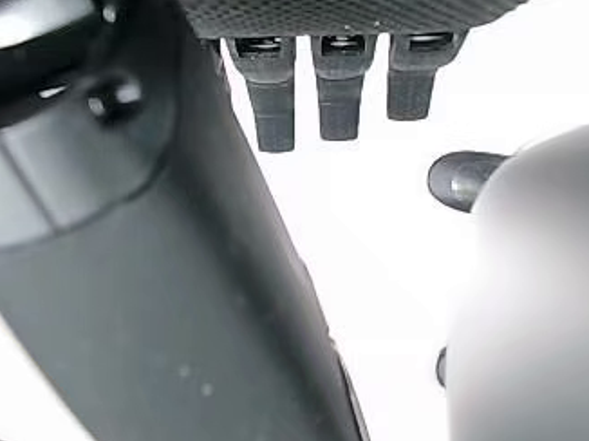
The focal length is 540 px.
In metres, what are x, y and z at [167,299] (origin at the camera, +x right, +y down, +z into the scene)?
(-0.017, 0.010, 0.070)

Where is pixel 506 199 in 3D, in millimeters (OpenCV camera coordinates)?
(50, -5, 133)

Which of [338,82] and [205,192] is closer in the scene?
[205,192]

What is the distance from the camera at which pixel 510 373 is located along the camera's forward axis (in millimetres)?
129

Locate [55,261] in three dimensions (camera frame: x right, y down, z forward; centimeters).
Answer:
(-2.8, 0.5, 6.2)

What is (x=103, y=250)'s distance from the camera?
0.06 m

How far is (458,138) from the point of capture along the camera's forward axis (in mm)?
574

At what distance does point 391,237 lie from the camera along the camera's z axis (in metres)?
0.60

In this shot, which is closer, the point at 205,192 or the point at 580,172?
the point at 205,192

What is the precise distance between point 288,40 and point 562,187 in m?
0.07

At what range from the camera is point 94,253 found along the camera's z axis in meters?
0.06

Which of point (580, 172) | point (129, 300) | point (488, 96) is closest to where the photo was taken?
point (129, 300)

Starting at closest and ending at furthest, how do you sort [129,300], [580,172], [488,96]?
[129,300] → [580,172] → [488,96]

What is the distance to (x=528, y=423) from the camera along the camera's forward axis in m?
0.12

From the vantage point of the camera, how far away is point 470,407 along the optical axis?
139mm

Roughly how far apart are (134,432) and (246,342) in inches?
0.89

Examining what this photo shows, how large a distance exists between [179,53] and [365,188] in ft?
1.81

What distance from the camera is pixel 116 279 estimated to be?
0.215 feet

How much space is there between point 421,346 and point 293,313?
54.9cm

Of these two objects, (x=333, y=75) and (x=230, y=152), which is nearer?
(x=230, y=152)

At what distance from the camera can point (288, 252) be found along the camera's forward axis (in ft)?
0.29

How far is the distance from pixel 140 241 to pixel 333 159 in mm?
562
